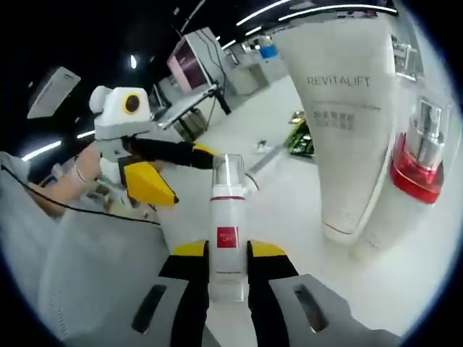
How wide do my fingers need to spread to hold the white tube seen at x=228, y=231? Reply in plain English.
About 2.5 centimetres.
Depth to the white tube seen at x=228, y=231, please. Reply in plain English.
Estimated at 10.0 centimetres.
